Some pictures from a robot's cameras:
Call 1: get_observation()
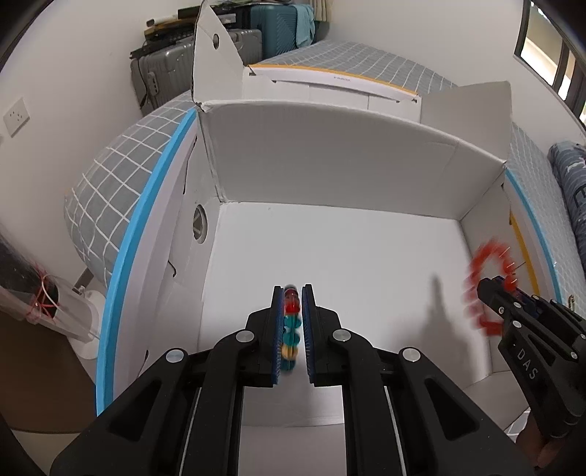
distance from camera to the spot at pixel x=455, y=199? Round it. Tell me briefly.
About 23 centimeters.

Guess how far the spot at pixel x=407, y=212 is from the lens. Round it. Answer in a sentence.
It's roughly 26 centimeters from the lens.

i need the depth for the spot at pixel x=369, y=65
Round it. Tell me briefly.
About 66 centimeters from the camera.

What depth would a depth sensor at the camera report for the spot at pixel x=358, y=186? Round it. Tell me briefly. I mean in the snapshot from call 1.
22 centimeters or so.

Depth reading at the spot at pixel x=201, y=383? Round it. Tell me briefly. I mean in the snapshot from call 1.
Roughly 6 centimeters from the viewpoint.

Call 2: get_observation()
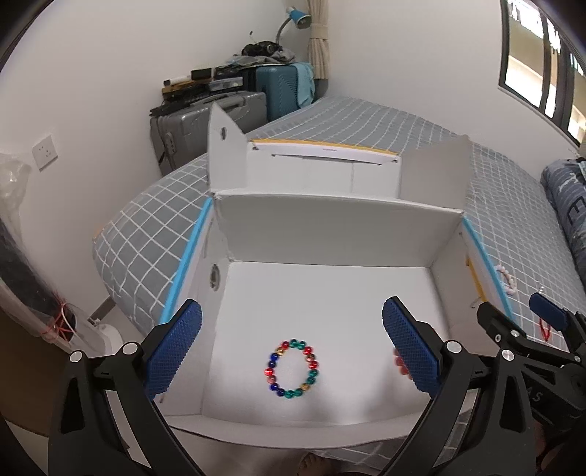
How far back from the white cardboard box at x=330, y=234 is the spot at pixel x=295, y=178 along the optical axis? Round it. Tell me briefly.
Around 17 centimeters, I think.

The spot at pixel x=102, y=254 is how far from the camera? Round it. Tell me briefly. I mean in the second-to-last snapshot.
Looks like 21 centimeters.

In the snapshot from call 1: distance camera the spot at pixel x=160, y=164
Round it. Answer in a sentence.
It's roughly 11 centimeters from the lens.

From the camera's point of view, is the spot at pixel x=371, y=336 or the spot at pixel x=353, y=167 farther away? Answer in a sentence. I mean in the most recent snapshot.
The farther one is the spot at pixel x=353, y=167.

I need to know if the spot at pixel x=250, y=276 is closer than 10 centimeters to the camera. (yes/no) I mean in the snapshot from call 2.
no

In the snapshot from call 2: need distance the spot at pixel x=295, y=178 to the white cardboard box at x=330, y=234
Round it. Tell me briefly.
About 21 centimeters apart.

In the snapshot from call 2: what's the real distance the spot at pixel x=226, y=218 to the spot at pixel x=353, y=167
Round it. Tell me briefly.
Straight line: 31 centimeters.

